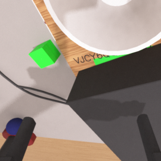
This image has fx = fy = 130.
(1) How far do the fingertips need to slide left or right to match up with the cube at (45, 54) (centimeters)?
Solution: left: 5.2
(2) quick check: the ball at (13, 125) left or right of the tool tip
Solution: left
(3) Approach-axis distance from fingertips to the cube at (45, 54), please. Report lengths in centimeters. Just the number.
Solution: 7.4
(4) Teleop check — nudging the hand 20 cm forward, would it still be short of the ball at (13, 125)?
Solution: no
